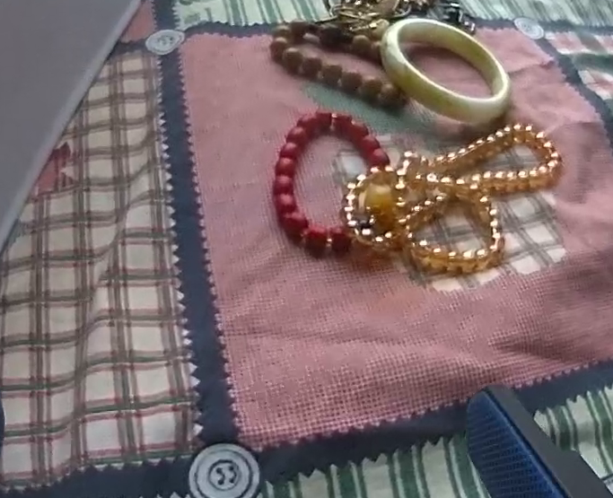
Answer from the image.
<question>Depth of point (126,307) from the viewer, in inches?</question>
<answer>Close to 7.8 inches.</answer>
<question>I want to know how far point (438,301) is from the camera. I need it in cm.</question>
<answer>21.6 centimeters, roughly.</answer>
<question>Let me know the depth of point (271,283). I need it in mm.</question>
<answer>Estimated at 216 millimeters.</answer>
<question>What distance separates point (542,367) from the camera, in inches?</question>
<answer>Depth: 7.9 inches.</answer>
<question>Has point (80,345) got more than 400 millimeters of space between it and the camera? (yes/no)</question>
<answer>no</answer>
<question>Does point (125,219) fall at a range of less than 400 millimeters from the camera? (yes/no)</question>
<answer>yes</answer>
